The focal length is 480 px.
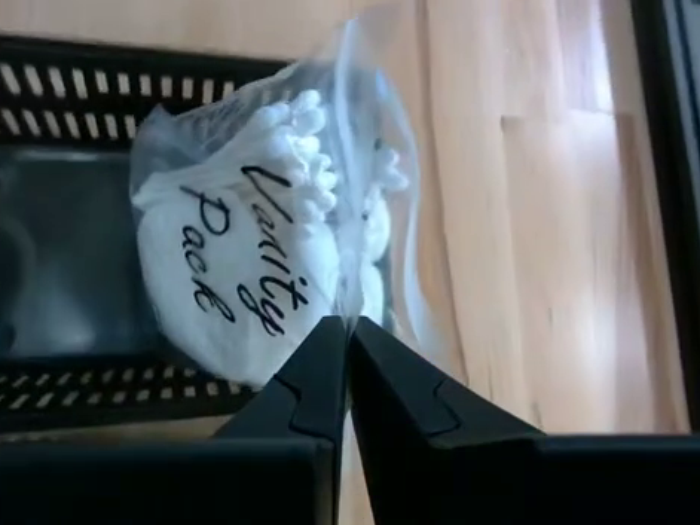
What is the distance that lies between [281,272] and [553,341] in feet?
0.575

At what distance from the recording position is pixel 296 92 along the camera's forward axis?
0.120 metres

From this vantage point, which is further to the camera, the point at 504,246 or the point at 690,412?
the point at 690,412

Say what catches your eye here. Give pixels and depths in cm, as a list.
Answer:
- white packet [259,250]: 11.8 cm

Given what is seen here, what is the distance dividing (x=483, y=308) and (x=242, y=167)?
0.505ft

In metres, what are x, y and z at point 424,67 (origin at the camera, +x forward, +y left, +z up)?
(0.243, -0.036, 0.097)

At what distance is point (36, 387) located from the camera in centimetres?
14.8

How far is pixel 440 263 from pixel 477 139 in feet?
0.224

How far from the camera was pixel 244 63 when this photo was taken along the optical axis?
15.7 centimetres

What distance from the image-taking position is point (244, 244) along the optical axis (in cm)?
11.9

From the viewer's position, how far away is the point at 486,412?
67mm

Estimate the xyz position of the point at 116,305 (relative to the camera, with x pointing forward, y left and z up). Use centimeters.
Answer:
(17.8, 8.9, -1.6)

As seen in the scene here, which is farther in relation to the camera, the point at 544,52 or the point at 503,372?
the point at 544,52

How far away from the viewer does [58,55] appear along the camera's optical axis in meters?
0.138

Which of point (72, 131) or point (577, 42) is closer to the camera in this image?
point (72, 131)

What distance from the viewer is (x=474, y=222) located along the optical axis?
23.9cm

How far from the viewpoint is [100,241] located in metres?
0.179

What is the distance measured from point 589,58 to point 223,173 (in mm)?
248
